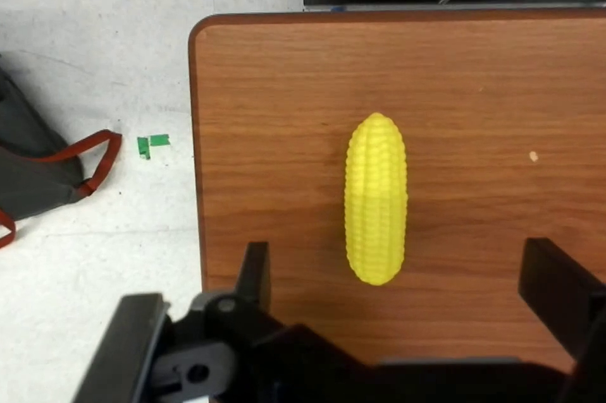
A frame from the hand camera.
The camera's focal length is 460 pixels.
Q: How long is the yellow corn cob, measured along its longest visible side in centimeters? Number only.
A: 8.9
Q: Planning a pinch grasp on the yellow corn cob: how wide is it in centimeters? Number only.
A: 3.2
Q: How far does the camera sit from the worktop in centimeters? Number only.
A: 25.9
Q: how far away is the yellow corn cob from the camera in this shot
Answer in centimeters. Number only.
A: 22.7
